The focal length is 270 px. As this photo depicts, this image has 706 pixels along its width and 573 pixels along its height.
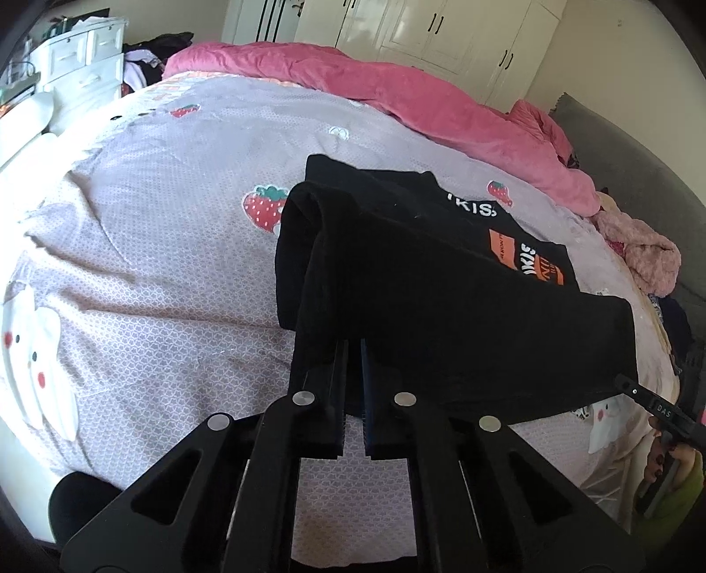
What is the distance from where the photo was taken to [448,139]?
0.506 meters

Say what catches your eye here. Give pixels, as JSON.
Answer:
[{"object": "black garment", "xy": [441, 308]}]

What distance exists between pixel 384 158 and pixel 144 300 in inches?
14.06

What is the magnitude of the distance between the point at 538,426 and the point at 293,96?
25.11 inches

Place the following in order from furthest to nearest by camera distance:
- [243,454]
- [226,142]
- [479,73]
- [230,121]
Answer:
[479,73]
[230,121]
[226,142]
[243,454]

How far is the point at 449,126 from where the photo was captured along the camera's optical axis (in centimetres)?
50.2

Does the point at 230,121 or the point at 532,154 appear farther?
the point at 532,154

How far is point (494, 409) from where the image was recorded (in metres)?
0.151

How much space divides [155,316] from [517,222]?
0.497m

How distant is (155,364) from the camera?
12.0 cm

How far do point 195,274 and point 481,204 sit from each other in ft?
1.215

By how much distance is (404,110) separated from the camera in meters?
0.525

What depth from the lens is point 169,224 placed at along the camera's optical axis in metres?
0.189

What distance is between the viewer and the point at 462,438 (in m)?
0.067

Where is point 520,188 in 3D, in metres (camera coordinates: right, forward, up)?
(0.381, 0.506, 0.211)

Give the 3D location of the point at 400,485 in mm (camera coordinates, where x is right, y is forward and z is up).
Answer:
(27, 121, -117)

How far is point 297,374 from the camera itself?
12.8 centimetres
